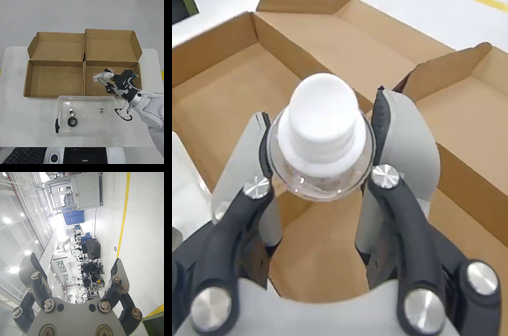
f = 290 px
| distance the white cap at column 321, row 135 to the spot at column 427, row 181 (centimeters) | 4.4 |
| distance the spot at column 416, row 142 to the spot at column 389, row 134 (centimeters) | 1.0 |
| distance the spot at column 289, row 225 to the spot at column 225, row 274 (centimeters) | 28.6 |
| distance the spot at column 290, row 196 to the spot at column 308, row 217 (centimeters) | 5.1 |
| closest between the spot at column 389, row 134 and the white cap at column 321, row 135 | white cap at column 321, row 135 |
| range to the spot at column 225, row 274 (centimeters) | 6.8 |
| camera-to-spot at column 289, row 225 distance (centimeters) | 34.9 |
